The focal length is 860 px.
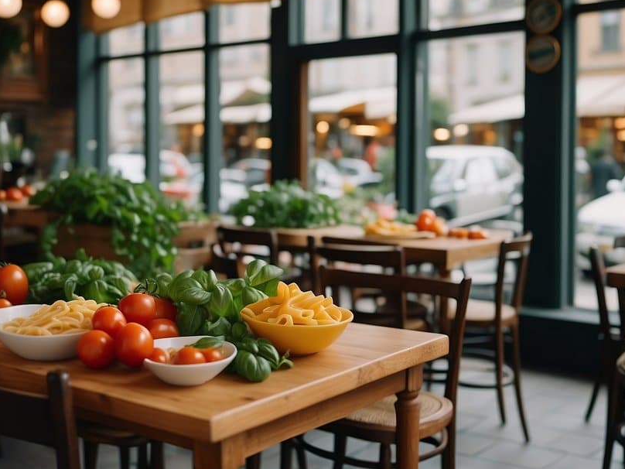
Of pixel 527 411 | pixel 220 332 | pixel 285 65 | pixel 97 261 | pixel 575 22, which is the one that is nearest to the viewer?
pixel 220 332

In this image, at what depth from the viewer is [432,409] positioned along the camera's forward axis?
275 centimetres

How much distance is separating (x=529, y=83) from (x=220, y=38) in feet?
10.3

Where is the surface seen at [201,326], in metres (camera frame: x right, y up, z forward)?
(-0.26, -0.22, 2.07)

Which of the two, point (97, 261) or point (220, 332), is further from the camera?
point (97, 261)

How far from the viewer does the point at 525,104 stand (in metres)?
5.42

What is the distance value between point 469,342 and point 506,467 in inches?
30.9

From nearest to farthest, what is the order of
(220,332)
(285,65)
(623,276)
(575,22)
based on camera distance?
1. (220,332)
2. (623,276)
3. (575,22)
4. (285,65)

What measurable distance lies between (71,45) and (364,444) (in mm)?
6186

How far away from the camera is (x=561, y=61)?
5.20 metres

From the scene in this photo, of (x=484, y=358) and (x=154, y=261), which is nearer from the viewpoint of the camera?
(x=154, y=261)

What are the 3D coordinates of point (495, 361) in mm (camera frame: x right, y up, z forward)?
(875, -604, 4124)

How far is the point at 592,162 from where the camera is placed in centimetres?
534

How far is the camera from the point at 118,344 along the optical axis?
189 cm

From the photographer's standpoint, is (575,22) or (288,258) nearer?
(575,22)

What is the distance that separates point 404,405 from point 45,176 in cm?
719

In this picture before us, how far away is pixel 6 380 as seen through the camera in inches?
76.9

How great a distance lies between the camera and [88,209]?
14.7ft

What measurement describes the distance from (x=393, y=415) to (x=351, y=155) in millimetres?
4248

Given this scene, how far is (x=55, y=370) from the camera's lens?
5.60 ft

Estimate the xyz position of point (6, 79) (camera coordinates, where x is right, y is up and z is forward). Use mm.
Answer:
(-2925, 1485, 8250)

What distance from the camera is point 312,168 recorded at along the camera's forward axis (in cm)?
698

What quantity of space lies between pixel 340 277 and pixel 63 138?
21.6 feet
